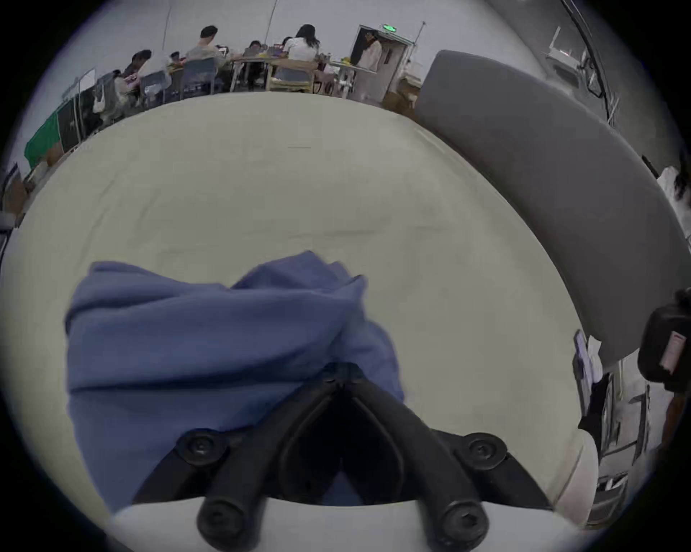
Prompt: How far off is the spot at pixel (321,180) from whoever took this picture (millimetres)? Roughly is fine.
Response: The spot at pixel (321,180) has a depth from the camera of 267 millimetres.

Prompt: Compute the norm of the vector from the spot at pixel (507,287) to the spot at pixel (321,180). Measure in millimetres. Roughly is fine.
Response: Measured in 3D, the distance from the spot at pixel (507,287) to the spot at pixel (321,180) is 328 millimetres.

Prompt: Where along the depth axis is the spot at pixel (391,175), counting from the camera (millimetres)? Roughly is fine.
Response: The distance between the lens and the spot at pixel (391,175) is 335 millimetres.

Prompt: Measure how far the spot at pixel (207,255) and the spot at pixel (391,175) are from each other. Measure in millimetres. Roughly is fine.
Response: The segment joining the spot at pixel (207,255) and the spot at pixel (391,175) has a length of 319 millimetres.

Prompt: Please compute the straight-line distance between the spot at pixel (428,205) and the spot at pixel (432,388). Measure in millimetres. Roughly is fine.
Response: distance from the spot at pixel (428,205) to the spot at pixel (432,388) is roughly 278 millimetres

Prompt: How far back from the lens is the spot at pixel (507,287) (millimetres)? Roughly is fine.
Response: The spot at pixel (507,287) appears at a camera distance of 258 millimetres.

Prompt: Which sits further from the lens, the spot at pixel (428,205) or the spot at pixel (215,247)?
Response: Between the spot at pixel (428,205) and the spot at pixel (215,247), the one that lies farther from the camera is the spot at pixel (428,205).

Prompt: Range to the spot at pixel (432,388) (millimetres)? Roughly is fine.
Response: The distance between the camera and the spot at pixel (432,388) comes out to 150 millimetres.

